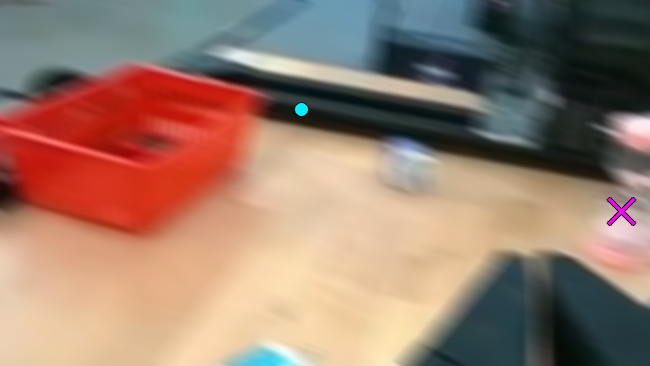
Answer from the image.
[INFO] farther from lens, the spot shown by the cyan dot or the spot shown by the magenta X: the spot shown by the cyan dot
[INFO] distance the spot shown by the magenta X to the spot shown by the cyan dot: 30 cm
